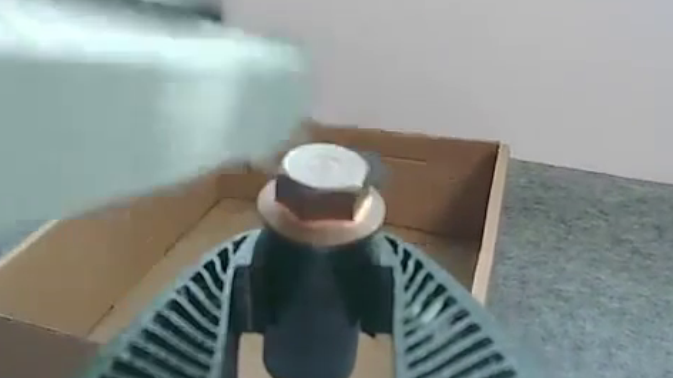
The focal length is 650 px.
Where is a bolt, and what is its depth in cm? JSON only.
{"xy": [321, 179], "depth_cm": 10.8}
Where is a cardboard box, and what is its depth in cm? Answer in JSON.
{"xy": [81, 277], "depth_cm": 29.4}
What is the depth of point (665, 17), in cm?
40.6
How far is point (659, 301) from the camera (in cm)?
33.2
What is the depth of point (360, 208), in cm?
11.1
